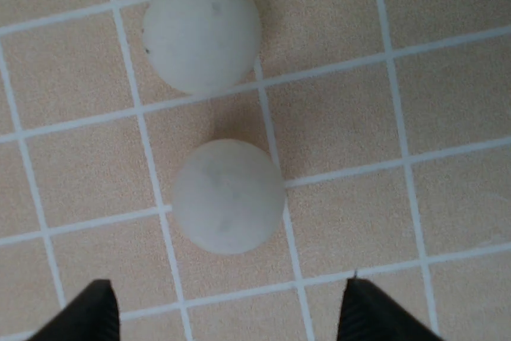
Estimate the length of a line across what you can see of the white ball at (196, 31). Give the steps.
True size ~ 3.7 cm
Endpoints: (145, 48), (258, 13)
Size in the image = sqrt((258 - 145)**2 + (48 - 13)**2) = 118 px
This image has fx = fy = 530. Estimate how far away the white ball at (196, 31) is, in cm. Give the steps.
Distance from the camera = focal length * true size / size in the image = 530 * 3.7 / 118 = 16.6 cm
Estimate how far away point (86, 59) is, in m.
0.204
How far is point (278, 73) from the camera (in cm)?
20.0
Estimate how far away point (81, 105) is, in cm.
20.6
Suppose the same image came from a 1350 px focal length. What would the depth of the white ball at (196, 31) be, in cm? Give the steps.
Distance from the camera = focal length * true size / size in the image = 1350 * 3.7 / 118 = 42.3 cm
